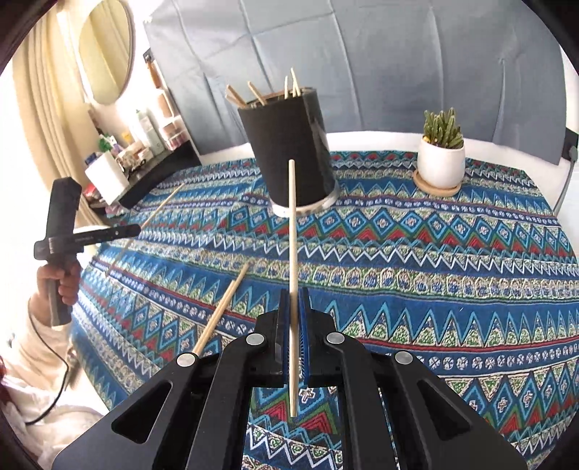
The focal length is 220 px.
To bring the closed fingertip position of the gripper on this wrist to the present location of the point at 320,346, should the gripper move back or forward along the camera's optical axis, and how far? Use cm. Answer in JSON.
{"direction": "back", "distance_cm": 5.1}

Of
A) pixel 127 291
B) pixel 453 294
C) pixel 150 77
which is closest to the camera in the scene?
pixel 453 294

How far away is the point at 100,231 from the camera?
0.715 feet

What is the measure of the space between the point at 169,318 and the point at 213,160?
627 millimetres

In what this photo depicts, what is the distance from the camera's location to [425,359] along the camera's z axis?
143 mm

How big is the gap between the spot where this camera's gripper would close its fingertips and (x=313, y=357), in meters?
0.057

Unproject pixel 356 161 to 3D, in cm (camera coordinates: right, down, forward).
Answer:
(12.7, -14.9, 38.8)

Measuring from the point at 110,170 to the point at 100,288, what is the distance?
413 mm

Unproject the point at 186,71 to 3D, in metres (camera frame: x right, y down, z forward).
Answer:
(-0.314, -0.519, 0.482)

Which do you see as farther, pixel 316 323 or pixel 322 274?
pixel 322 274

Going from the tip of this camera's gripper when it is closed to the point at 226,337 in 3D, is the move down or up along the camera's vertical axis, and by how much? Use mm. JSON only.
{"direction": "down", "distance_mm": 65}

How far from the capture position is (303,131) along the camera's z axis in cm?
24.4

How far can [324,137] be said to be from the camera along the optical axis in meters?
0.272

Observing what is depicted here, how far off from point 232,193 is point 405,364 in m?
0.417

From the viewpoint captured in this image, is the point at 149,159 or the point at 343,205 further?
the point at 149,159

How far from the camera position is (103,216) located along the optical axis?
731 mm

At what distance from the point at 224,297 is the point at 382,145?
477 millimetres

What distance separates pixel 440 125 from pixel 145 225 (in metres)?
0.608

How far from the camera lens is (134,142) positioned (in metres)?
0.741

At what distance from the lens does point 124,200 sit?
1.732ft

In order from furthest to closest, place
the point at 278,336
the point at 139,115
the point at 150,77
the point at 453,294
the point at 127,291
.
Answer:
the point at 139,115 → the point at 150,77 → the point at 127,291 → the point at 453,294 → the point at 278,336

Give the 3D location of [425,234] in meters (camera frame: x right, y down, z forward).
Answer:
(0.163, -0.008, 0.232)

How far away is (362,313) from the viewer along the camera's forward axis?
194mm

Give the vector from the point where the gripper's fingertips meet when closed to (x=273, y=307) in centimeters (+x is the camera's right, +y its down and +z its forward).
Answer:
(-1.7, 3.3, 9.6)

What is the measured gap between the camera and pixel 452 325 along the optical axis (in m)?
0.152

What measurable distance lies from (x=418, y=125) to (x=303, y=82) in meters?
0.285
